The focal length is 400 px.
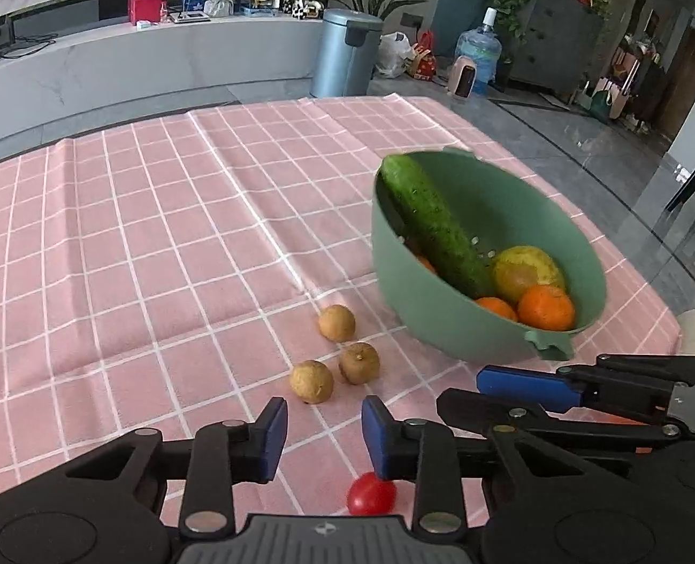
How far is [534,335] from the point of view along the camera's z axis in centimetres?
20.6

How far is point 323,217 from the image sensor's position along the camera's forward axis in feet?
1.195

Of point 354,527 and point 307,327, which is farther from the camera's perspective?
point 307,327

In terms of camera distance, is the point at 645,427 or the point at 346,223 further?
the point at 346,223

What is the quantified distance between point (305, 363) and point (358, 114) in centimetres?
43.5

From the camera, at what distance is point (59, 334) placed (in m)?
0.224

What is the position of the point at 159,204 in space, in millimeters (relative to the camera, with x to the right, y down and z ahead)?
(-172, -74, 335)

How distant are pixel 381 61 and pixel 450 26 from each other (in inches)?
29.66

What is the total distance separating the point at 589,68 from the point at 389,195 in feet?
12.679

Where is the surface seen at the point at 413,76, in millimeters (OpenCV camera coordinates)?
(401, -1214, 2118)

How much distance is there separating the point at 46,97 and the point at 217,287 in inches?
59.00

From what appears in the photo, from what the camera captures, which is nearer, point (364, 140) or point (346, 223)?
point (346, 223)

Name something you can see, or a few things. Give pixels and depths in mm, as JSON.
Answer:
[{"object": "pink checked worktop", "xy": [108, 275], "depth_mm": 269}, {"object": "cherry tomato", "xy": [371, 494], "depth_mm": 188}]

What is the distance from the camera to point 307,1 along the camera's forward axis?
153.7 cm

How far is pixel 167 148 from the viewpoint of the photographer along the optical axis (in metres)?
0.401

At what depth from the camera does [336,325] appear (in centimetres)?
26.6

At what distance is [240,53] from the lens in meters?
1.465

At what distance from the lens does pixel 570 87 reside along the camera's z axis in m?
2.852
